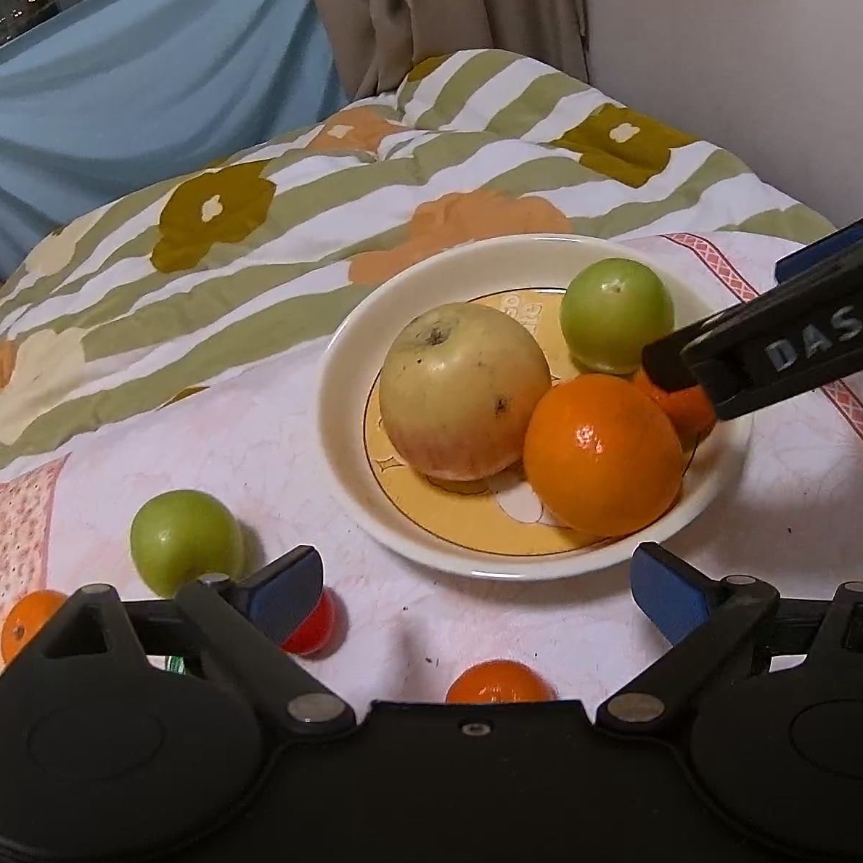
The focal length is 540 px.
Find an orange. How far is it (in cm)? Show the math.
Location: (603, 454)
Edges: (543, 397), (661, 515)
Apparent size = sqrt((661 - 543)^2 + (515 - 397)^2) = 167 px
Physical size: about 6.0 cm
Depth = focal length * physical size / apparent size = 540 * 6.0 / 167 = 19.4 cm
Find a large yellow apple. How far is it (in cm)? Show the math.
Location: (467, 375)
Edges: (424, 473), (494, 309)
Apparent size = sqrt((494 - 424)^2 + (473 - 309)^2) = 178 px
Physical size: about 7.1 cm
Depth = focal length * physical size / apparent size = 540 * 7.1 / 178 = 21.5 cm
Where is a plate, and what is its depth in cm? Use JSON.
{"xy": [494, 529], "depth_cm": 22.1}
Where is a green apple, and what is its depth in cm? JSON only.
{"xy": [615, 306], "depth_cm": 22.7}
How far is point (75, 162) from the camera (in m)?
0.997
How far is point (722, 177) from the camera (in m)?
0.606
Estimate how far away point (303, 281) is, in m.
0.655
